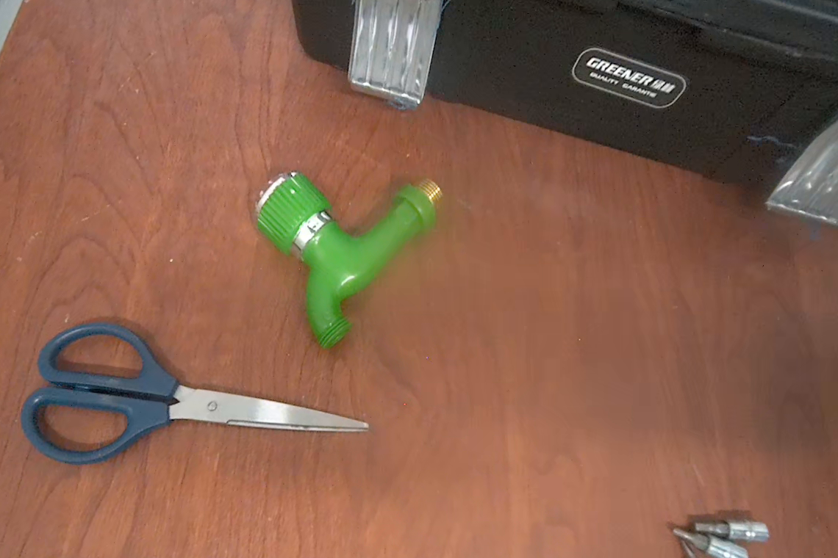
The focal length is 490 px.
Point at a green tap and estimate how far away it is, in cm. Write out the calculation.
Pixel: (340, 247)
Opposite edges: (273, 181), (383, 269)
Span in pixels = √((383 − 273)² + (269 − 181)²) = 141 px
Real span ≈ 7.1 cm
Depth = focal length × real span / span in pixels = 490 × 7.1 / 141 = 24.7 cm
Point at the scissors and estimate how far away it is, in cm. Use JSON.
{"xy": [149, 406], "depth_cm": 24.4}
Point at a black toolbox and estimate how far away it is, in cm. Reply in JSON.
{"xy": [647, 3], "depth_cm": 22.8}
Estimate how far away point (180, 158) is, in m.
0.302
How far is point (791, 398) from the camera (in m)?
0.281
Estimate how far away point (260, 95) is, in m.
0.321
